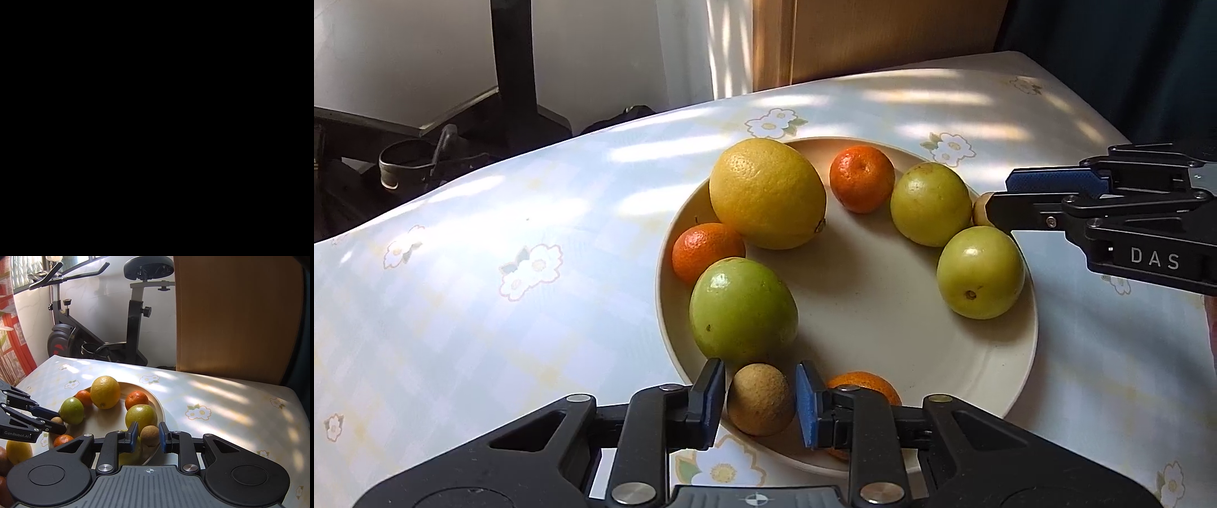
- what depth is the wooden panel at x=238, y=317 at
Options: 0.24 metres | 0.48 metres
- 0.24 metres
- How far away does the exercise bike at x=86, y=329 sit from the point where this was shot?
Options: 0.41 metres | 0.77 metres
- 0.77 metres
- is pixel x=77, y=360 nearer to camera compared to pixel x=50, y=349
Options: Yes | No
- Yes
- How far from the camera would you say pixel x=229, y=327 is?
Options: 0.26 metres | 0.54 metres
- 0.26 metres
